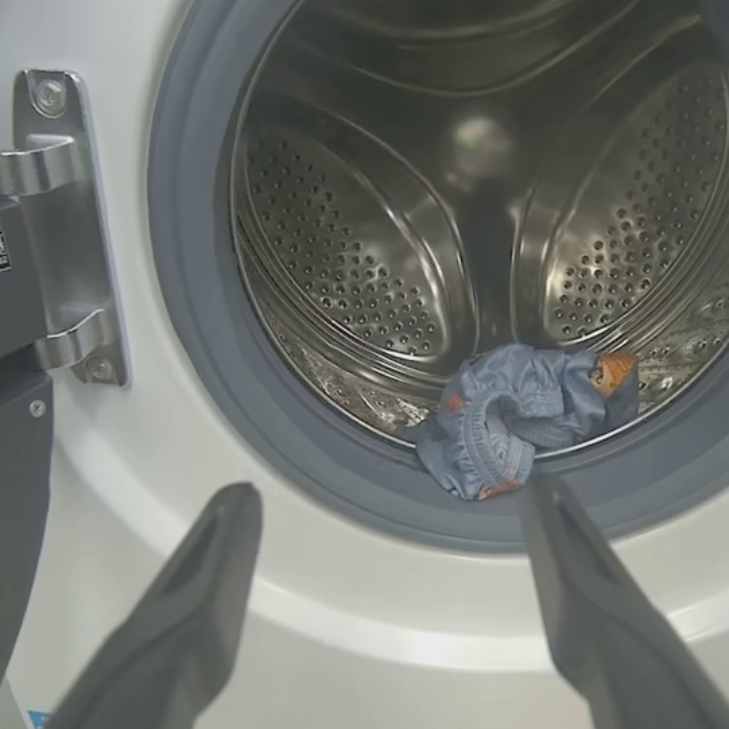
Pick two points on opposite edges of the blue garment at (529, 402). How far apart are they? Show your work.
Actual size ≈ 13.0 cm
Edge pixels: (426, 465), (597, 361)
Apparent size = √((597 - 426)² + (465 - 361)²) = 200 px
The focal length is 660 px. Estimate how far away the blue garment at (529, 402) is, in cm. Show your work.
Depth = focal length × actual size / apparent size = 660 × 13.0 / 200 = 42.9 cm
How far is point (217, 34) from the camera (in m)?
0.250
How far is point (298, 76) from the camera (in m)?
0.569
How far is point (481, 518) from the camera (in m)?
0.380
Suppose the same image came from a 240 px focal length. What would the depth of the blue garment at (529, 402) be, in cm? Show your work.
Depth = focal length × actual size / apparent size = 240 × 13.0 / 200 = 15.6 cm
